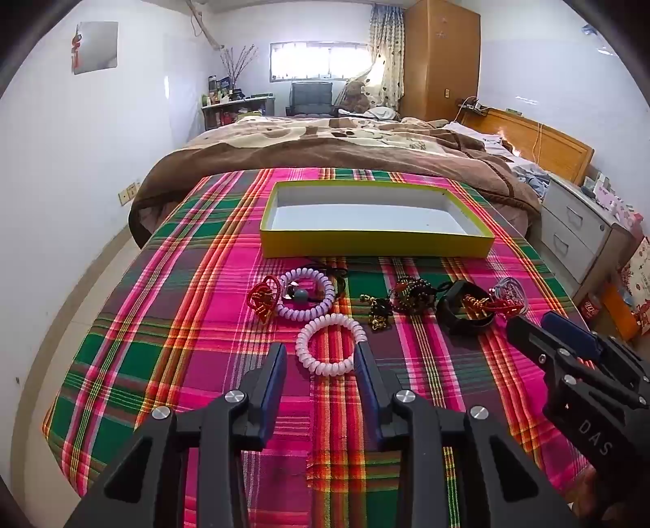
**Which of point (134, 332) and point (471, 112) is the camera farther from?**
point (471, 112)

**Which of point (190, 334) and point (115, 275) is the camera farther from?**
point (115, 275)

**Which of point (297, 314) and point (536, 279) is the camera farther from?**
point (536, 279)

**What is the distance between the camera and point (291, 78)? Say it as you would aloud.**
two hundred sixteen centimetres

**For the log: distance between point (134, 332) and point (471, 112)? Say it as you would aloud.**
two hundred sixty-one centimetres

